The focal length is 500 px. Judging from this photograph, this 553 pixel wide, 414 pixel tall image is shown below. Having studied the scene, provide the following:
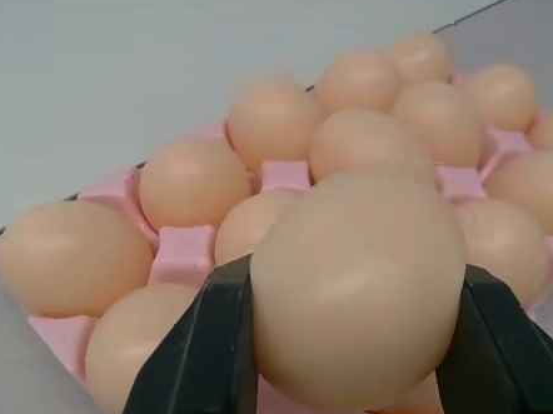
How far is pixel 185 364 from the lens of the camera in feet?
0.217

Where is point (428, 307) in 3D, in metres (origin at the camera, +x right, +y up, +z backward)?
(0.024, -0.016, -0.076)

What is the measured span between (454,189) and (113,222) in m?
0.117

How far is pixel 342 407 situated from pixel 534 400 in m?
0.031

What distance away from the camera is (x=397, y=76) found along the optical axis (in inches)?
8.68

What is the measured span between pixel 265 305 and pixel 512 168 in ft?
0.452

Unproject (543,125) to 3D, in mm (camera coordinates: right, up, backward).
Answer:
(116, 36, -211)

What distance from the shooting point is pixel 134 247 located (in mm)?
148

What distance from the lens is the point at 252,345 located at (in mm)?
79

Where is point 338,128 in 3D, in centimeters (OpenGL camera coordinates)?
(2.2, 2.7, -17.2)

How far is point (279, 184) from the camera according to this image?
0.565 feet

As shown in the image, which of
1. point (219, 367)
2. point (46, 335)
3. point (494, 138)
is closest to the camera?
point (219, 367)

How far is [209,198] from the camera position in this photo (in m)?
0.159

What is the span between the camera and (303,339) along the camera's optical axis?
0.251ft

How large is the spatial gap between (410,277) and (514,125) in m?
0.170

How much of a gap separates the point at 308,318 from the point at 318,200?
2.3 centimetres

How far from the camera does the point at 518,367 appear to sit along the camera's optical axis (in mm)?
64

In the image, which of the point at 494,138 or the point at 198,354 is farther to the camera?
the point at 494,138

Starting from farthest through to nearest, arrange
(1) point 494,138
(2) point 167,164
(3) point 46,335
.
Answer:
(1) point 494,138 > (2) point 167,164 > (3) point 46,335

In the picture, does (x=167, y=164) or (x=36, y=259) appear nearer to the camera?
(x=36, y=259)

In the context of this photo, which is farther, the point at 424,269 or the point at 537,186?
the point at 537,186

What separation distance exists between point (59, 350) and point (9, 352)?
44 mm

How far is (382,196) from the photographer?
3.40 inches
